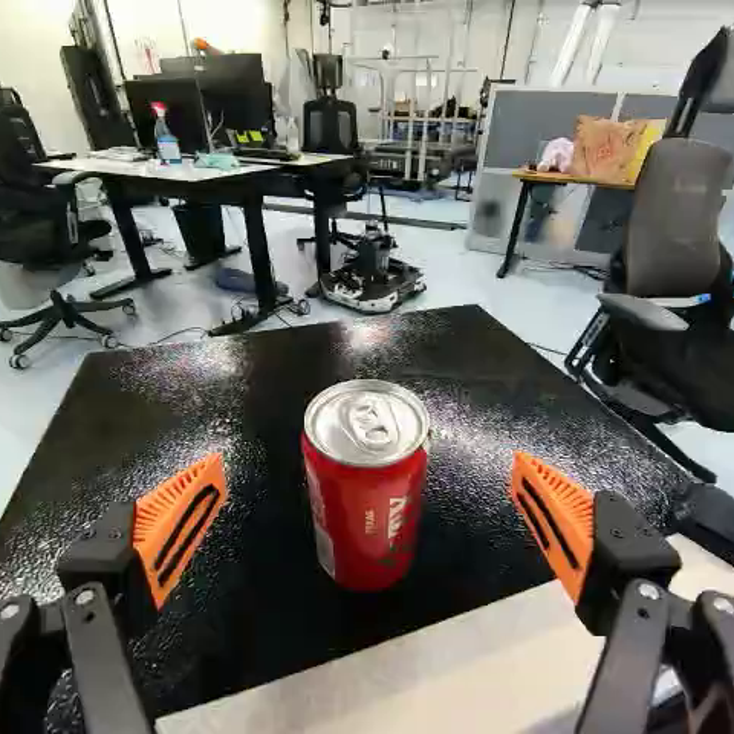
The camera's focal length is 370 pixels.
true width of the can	0.051 metres
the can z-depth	0.150 metres
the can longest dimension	0.110 metres
